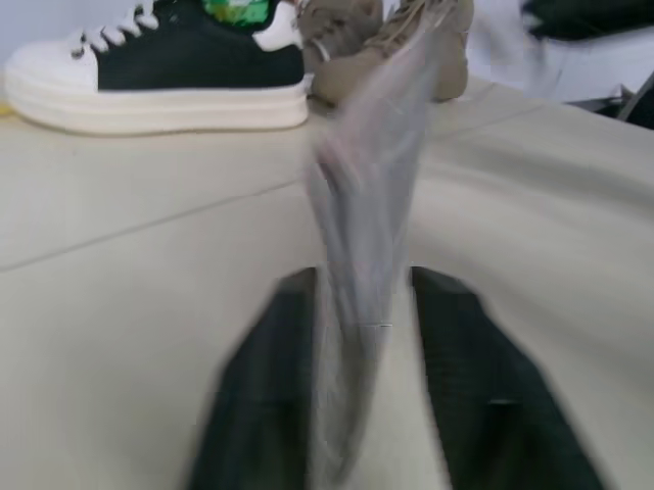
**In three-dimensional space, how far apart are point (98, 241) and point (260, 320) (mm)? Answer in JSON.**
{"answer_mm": 187}

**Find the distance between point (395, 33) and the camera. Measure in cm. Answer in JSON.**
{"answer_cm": 43.0}

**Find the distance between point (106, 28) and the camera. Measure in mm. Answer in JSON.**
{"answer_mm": 328}

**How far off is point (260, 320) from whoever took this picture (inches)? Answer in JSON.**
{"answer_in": 3.1}

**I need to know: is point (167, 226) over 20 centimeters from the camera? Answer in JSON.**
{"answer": true}

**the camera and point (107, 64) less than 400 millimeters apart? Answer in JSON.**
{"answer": true}

